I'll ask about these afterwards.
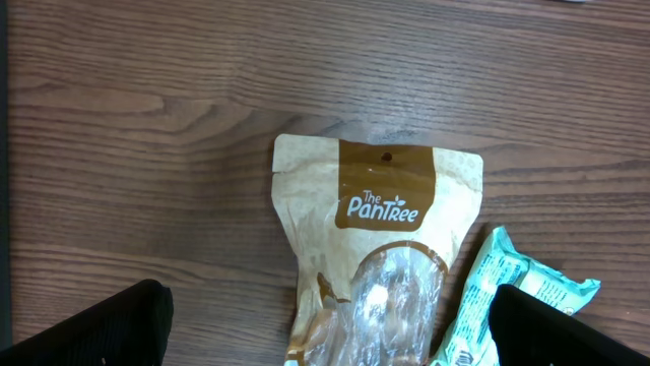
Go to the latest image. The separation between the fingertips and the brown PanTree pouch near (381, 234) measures 0.139 metres.
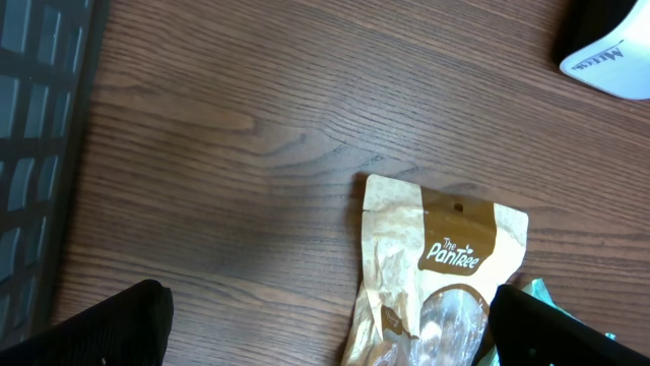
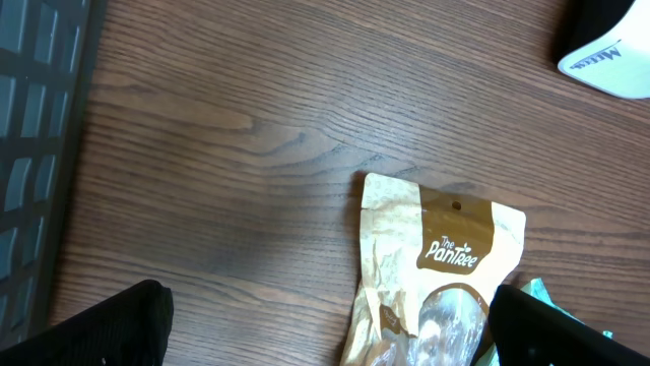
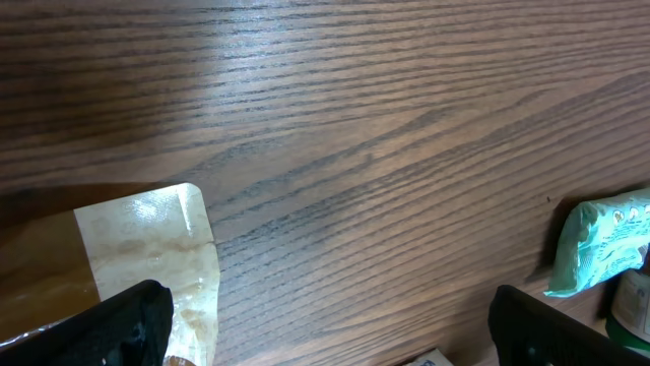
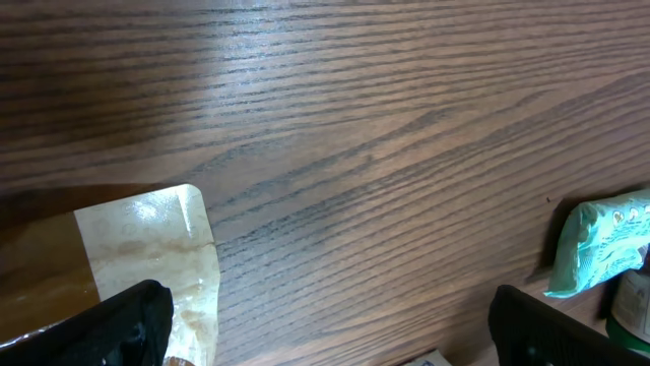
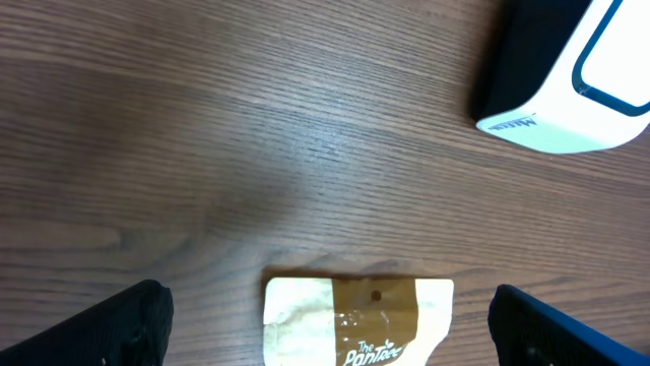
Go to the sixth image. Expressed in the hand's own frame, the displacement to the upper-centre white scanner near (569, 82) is 0.135 metres to the right, 0.043 metres up and 0.116 metres forward.
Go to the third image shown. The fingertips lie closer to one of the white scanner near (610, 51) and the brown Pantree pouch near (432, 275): the brown Pantree pouch.
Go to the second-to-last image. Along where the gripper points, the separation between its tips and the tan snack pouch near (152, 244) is 0.035 metres.
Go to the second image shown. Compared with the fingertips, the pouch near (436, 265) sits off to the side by 0.082 metres to the right.
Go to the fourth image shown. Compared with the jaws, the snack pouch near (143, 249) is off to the left.
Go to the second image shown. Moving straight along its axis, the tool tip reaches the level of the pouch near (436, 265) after 0.119 metres.
